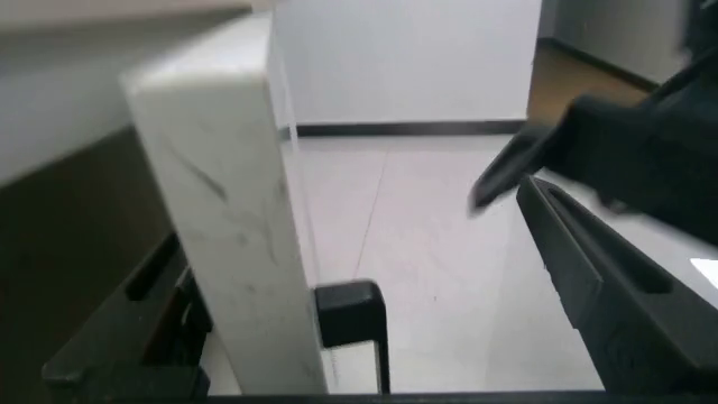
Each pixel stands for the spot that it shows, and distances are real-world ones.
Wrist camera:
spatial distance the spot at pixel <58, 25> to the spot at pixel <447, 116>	1423 millimetres.
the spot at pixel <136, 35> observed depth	240 millimetres.
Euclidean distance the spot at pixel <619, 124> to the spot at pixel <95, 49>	272 millimetres.
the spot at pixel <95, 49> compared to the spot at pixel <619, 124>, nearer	The spot at pixel <619, 124>.
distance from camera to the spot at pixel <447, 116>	1481 millimetres.
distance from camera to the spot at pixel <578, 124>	166 millimetres.
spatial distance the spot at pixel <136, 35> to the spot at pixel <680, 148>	304 millimetres.
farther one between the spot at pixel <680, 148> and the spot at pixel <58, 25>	The spot at pixel <58, 25>.
